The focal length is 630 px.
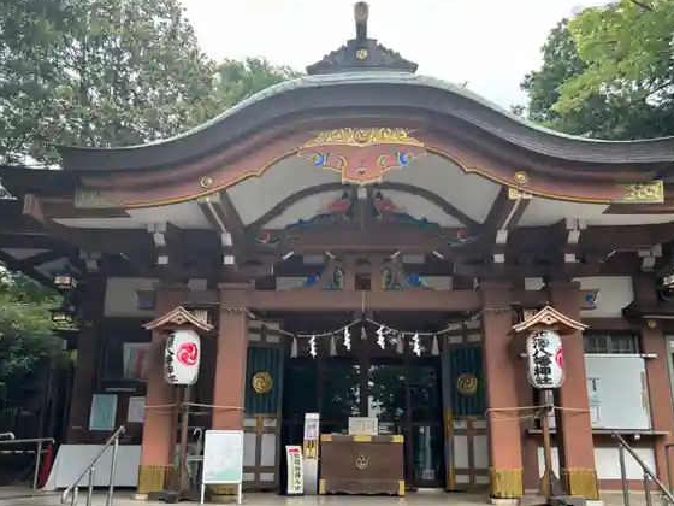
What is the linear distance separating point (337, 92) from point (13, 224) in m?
4.64

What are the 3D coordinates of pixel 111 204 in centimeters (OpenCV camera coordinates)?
(-251, -54, 704)

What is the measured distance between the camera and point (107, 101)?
16.5 meters

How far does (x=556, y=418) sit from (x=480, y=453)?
4.88 ft

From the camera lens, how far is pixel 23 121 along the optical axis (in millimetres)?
12327

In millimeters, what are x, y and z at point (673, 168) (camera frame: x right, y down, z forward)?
(3782, -952, 7085)

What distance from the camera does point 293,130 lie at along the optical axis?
6.87 m

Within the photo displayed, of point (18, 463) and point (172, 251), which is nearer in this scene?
point (172, 251)

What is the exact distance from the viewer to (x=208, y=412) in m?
8.05

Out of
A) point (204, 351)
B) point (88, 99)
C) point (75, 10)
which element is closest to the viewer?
point (204, 351)

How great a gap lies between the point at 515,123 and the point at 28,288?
12.9m

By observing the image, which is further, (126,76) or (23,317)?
(126,76)

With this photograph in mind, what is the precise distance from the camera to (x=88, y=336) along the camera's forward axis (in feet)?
31.1

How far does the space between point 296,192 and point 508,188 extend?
2652 mm

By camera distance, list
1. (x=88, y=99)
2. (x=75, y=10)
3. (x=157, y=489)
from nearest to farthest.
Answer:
(x=157, y=489) → (x=75, y=10) → (x=88, y=99)

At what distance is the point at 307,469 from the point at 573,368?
3.63m

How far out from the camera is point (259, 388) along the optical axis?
8.67 metres

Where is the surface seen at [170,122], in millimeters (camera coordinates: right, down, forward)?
(-4598, -3598, 17485)

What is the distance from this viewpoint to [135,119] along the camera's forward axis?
16814 mm

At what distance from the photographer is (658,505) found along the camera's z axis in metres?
7.07

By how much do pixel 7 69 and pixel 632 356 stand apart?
37.5 feet

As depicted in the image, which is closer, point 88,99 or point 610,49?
point 610,49

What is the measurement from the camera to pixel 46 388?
11861mm
